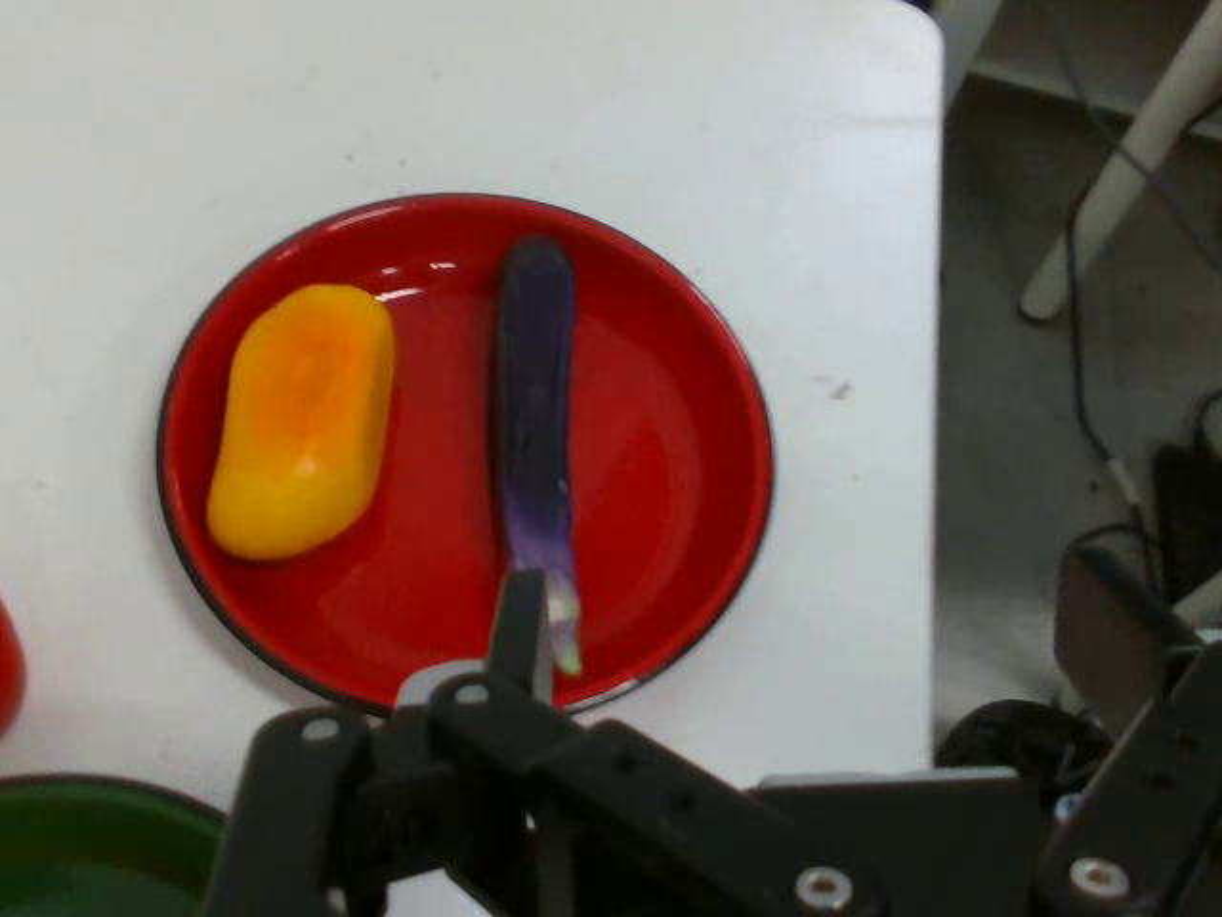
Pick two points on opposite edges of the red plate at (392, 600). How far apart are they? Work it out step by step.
Real span ≈ 24.0 cm
Opposite edges: (158, 463), (769, 440)
Span in pixels = √((769 − 158)² + (463 − 440)²) = 611 px
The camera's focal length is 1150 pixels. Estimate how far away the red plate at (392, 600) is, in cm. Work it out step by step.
Distance from the camera = focal length × real span / span in pixels = 1150 × 24.0 / 611 = 45.2 cm
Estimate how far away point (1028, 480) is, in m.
1.24
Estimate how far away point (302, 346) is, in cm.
45.8
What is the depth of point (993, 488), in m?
1.23
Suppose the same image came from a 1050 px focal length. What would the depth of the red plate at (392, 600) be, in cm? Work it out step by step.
Distance from the camera = focal length × real span / span in pixels = 1050 × 24.0 / 611 = 41.2 cm
